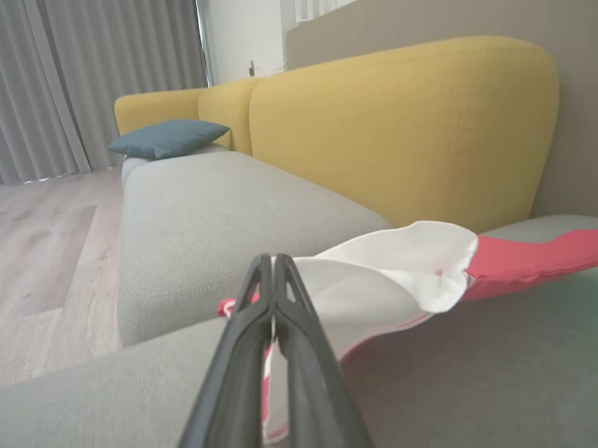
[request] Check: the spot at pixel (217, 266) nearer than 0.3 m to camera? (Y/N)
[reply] N
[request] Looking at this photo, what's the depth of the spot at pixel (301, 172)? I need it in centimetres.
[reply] 107.7 cm
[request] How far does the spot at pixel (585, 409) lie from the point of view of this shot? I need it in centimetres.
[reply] 21.7 cm
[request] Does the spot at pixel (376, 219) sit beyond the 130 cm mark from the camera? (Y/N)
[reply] N
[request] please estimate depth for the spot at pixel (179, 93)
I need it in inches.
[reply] 97.1 in
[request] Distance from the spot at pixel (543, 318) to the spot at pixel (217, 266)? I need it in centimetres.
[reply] 42.0 cm
